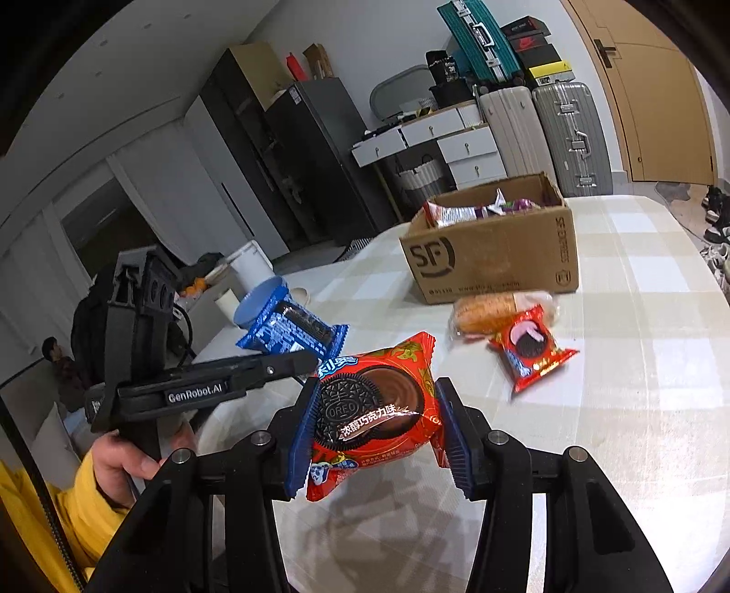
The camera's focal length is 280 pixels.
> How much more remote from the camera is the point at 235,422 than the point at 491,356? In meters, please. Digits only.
0.09
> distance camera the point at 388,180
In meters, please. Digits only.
2.07
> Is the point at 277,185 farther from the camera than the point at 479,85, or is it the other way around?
point at 277,185
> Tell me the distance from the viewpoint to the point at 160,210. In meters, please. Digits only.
2.55
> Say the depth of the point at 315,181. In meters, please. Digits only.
2.27
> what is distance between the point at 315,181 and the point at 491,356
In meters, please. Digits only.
2.44
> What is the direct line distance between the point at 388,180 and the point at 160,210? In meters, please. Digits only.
2.85
